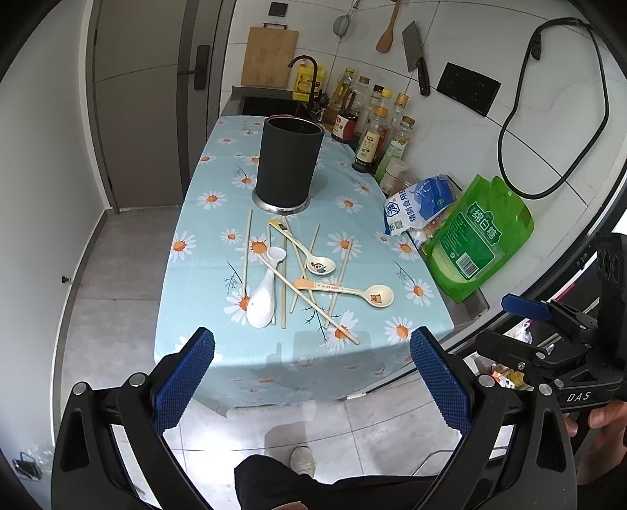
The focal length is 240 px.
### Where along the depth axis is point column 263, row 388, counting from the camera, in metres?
Point column 263, row 388 sits about 0.404 metres away.

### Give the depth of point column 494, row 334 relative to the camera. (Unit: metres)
I'd say 0.119 metres.

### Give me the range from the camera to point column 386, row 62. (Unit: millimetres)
594 millimetres, roughly.

